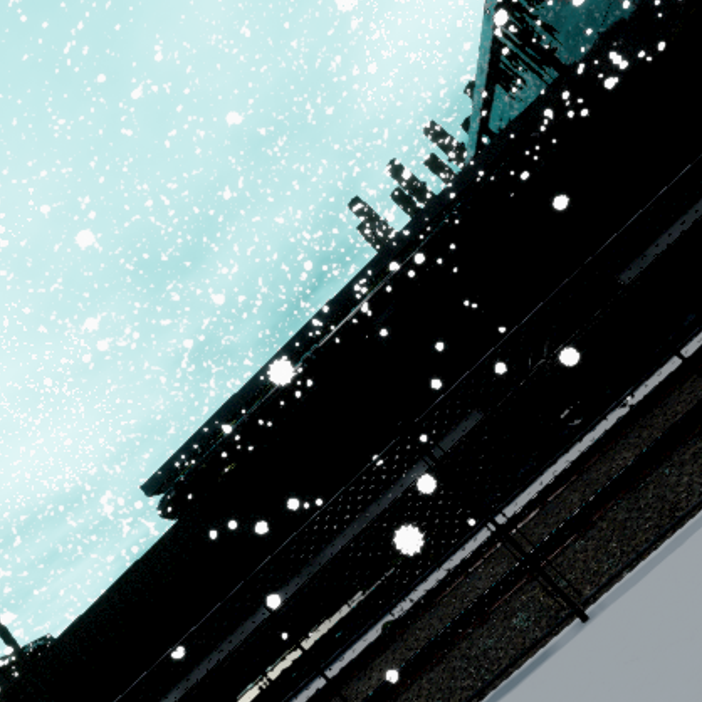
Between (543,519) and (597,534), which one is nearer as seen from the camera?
(597,534)

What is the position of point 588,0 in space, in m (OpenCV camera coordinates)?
(10.19, -14.85, 25.27)

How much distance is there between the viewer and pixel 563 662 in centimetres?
401

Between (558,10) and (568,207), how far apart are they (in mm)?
21840

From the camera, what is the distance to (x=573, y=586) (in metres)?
4.40

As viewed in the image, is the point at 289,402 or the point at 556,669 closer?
the point at 556,669

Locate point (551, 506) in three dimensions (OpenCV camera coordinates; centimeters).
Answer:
(278, 220, 736)

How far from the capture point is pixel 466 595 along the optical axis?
6.94m

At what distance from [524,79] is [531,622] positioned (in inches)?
1336

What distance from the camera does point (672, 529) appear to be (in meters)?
4.50

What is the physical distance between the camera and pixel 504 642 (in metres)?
4.88

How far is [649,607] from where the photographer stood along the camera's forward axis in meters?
3.80

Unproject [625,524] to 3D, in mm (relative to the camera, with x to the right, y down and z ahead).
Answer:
(2620, 1692, 5066)

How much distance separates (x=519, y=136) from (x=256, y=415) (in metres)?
19.6

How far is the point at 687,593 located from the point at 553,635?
130 centimetres

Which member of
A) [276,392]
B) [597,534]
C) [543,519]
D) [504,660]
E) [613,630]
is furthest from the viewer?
[276,392]

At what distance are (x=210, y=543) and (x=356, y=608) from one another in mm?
3943

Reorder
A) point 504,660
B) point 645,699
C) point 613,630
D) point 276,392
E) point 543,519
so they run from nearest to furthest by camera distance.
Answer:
point 645,699 < point 613,630 < point 504,660 < point 543,519 < point 276,392

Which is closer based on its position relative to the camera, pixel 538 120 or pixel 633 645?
pixel 633 645

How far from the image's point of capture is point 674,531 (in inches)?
176

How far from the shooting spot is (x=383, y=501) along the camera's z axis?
32.3 feet

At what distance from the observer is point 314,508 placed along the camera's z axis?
1018 centimetres

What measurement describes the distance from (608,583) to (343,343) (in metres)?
23.5
